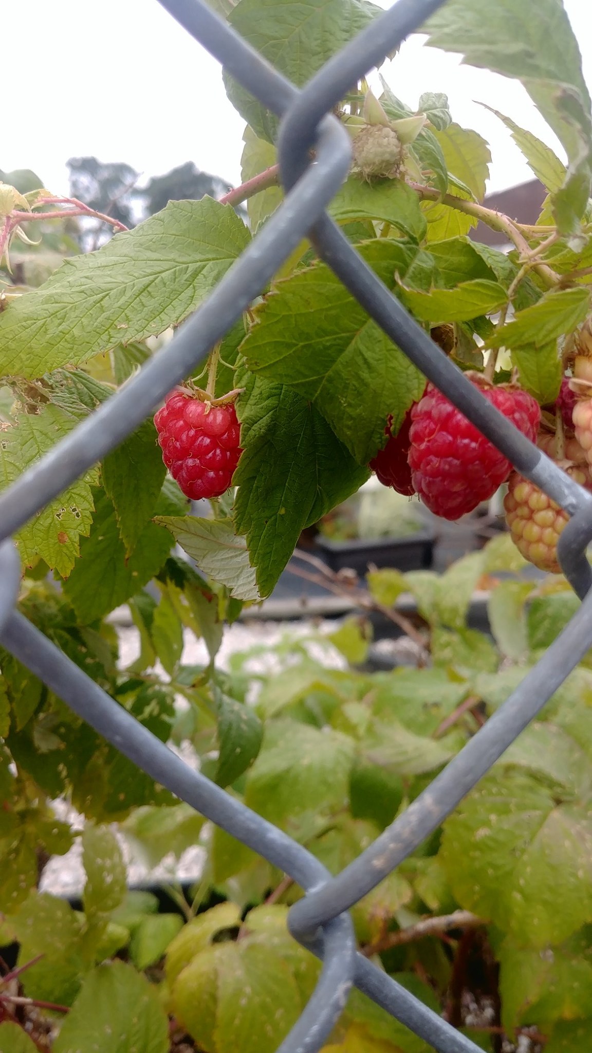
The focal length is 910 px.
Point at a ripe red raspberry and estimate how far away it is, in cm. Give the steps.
Location: (462, 450)
Endpoints: (421, 499), (515, 387)
Size in pixels = sqrt((515 - 421)**2 + (499 - 387)**2) = 146 px
Actual size ~ 2.4 cm
Depth = focal length * actual size / size in pixels = 910 * 2.4 / 146 = 15.0 cm
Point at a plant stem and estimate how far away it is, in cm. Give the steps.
Location: (492, 222)
Endpoints: (409, 183), (559, 279)
Size in pixels = sqrt((559 - 409)**2 + (279 - 183)**2) = 178 px
Actual size ~ 3.1 cm
Depth = focal length * actual size / size in pixels = 910 * 3.1 / 178 = 15.8 cm
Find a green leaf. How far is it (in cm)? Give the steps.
Location: (336, 352)
Endpoints: (298, 272), (381, 445)
Size in pixels = sqrt((381 - 298)**2 + (445 - 272)**2) = 192 px
Actual size ~ 3.1 cm
Depth = focal length * actual size / size in pixels = 910 * 3.1 / 192 = 14.7 cm
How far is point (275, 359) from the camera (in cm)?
14.4
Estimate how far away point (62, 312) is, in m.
0.150
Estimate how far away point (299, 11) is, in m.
0.147
